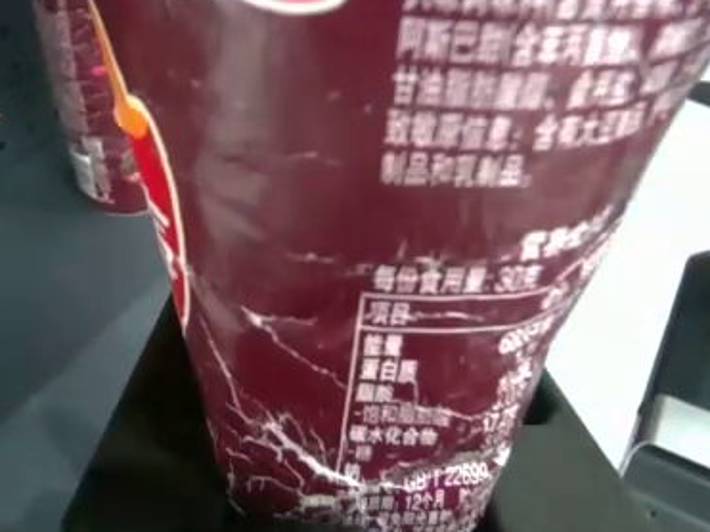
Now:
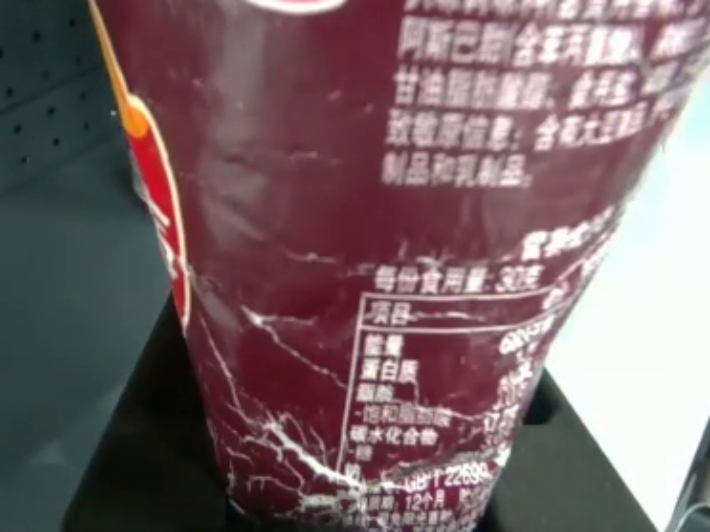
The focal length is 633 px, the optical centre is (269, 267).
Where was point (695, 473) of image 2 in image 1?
[640, 414]
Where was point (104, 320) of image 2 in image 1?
[63, 308]
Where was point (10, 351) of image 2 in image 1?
out of view
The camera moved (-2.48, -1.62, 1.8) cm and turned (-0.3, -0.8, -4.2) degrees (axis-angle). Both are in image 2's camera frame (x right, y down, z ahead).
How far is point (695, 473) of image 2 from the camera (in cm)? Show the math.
Match in image 1: (640, 414)
Lens distortion: small
With the camera's turn undone = (640, 414) rotated by (0.3, 0.8, 4.2) degrees = (640, 439)
Disparity in x = 640 - 695 = -55 px
Pixels from centre = 640 - 269 = 371 px
Depth = (focal length · move right - pixels from centre · move ahead) / disparity = (633 · (-2.48) - 371 · 1.8) / (-55) = (-1569.84 - 667.8) / (-55) = -2237.64 / (-55) = 40.7 cm
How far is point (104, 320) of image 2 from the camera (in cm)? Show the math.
Match in image 1: (63, 308)
Lens distortion: small
With the camera's turn undone = (63, 308) rotated by (0.3, 0.8, 4.2) degrees = (70, 290)
Disparity in x = 70 - 104 = -34 px
Pixels from centre = 70 - 269 = -199 px
Depth = (focal length · move right - pixels from centre · move ahead) / disparity = (633 · (-2.48) - (-199) · 1.8) / (-34) = (-1569.84 - (-358.2)) / (-34) = -1211.64 / (-34) = 35.6 cm
